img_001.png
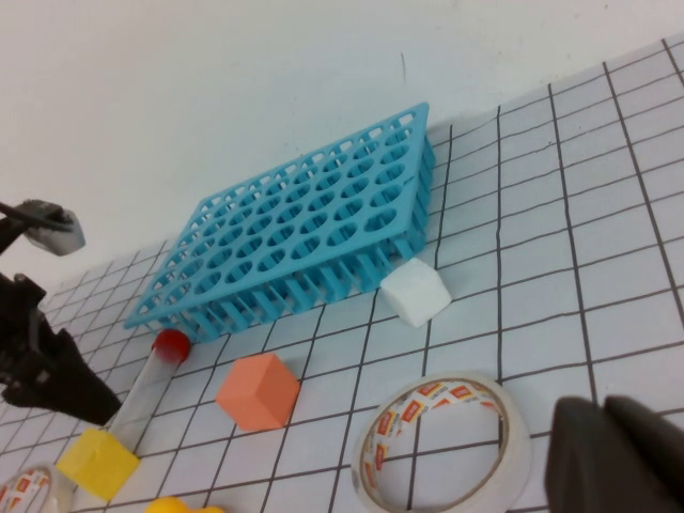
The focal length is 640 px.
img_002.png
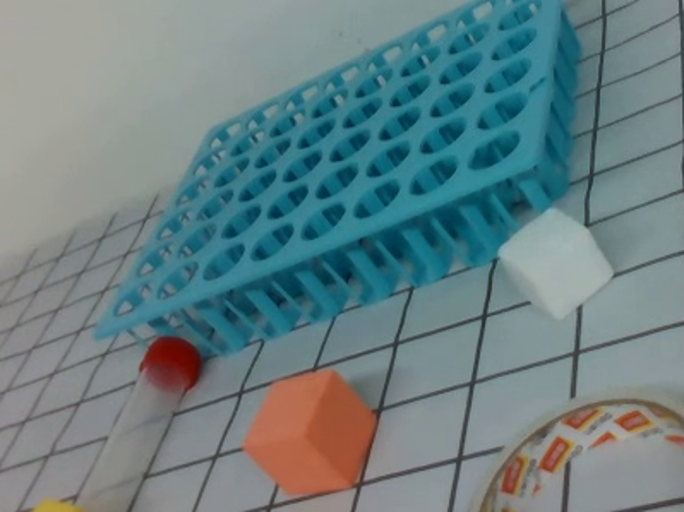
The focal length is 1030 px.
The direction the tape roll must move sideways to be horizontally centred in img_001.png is right.
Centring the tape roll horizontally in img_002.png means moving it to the left.
